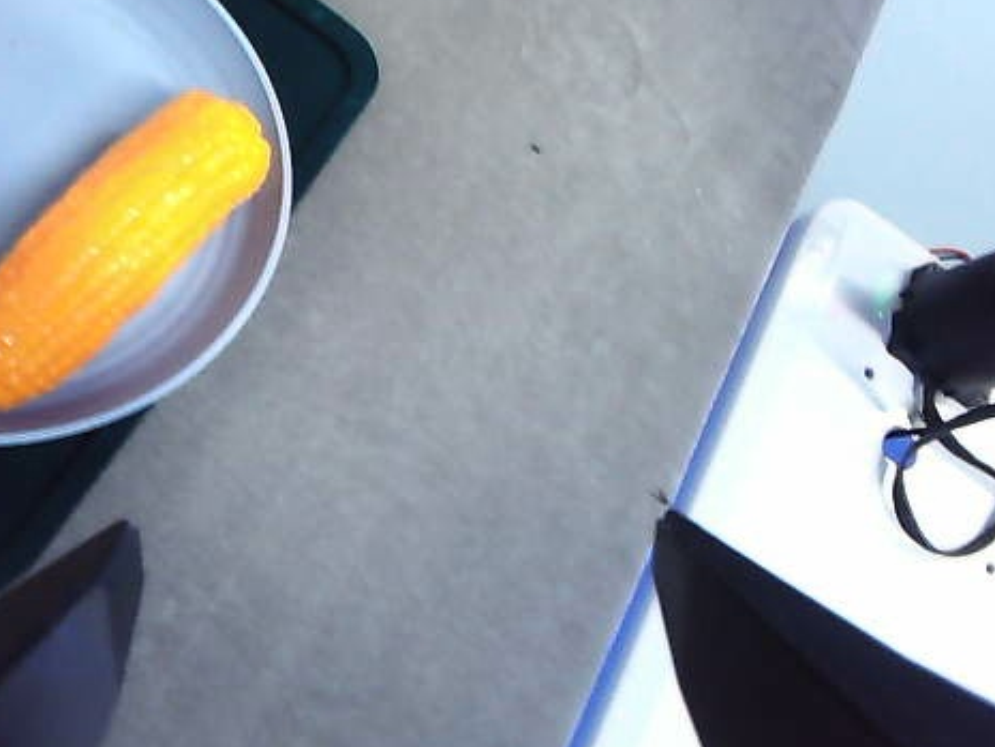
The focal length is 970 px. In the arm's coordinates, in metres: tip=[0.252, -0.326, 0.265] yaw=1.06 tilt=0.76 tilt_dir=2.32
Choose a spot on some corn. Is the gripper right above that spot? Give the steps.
Corn: pixel (112, 245)
Where the gripper would land: (216, 627)
Error right in the image ≈ -0.047 m
Error up in the image ≈ 0.116 m
Image right, in the arm's axes = (cos(yaw), sin(yaw)) = (cos(1.06), sin(1.06)) = (0.489, 0.872)
Image up, in the arm's axes = (-sin(yaw), cos(yaw)) = (-0.872, 0.489)
Move = error right · image right + error up · image up = -0.047 · (0.489, 0.872) + 0.116 · (-0.872, 0.489) = (-0.124, 0.016) m
Target = tip + move = (0.252, -0.326) + (-0.124, 0.016) = (0.128, -0.310) m
Length of the move = √((-0.124)² + 0.016²) = 0.125 m
Lined up (within 0.02 m)? 0.125 ≥ 0.02, so no
